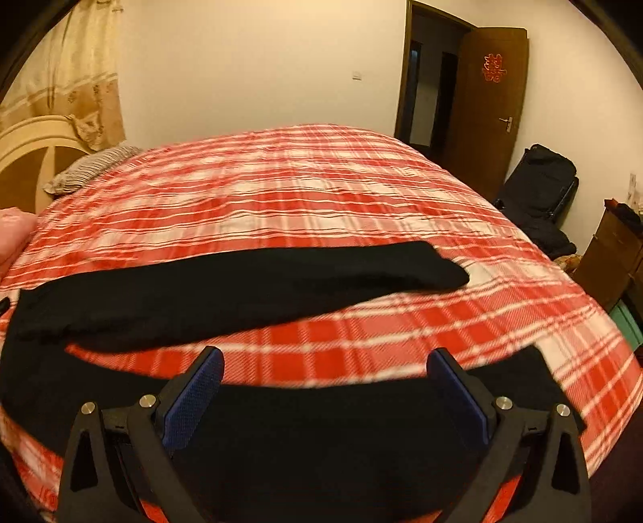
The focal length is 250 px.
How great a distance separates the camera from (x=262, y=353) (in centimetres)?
22.7

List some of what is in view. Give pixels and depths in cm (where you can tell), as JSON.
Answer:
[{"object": "black bag", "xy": [543, 180]}, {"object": "bed", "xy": [281, 180], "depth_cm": 55.5}, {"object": "open brown door", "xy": [489, 101], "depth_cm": 151.3}, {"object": "wooden cabinet", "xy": [614, 249]}]

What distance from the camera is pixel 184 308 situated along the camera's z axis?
263 millimetres

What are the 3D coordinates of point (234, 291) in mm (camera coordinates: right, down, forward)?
(-110, 18, 288)

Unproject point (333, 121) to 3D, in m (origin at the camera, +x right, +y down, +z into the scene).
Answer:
(0.090, -1.426, 1.943)

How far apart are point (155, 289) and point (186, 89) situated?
87.00 inches

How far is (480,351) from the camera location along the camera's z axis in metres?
0.203

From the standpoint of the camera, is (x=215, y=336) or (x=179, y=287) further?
(x=179, y=287)

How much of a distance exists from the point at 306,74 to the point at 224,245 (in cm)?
210.0

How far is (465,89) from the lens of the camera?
69.21 inches

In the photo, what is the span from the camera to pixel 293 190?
0.511 meters

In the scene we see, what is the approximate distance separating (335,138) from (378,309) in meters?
0.979

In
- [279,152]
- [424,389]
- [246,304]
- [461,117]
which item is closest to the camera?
[424,389]

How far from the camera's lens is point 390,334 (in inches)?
9.56

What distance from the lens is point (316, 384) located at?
7.95 inches

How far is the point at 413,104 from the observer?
2.996 m

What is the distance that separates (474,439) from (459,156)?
9.814 feet

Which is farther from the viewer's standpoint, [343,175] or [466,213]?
[343,175]
